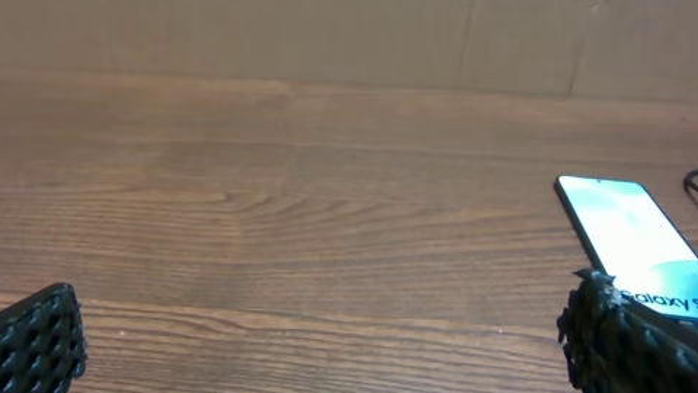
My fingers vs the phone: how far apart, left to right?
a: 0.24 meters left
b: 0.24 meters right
b

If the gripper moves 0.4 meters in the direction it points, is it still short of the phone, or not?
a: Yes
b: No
b

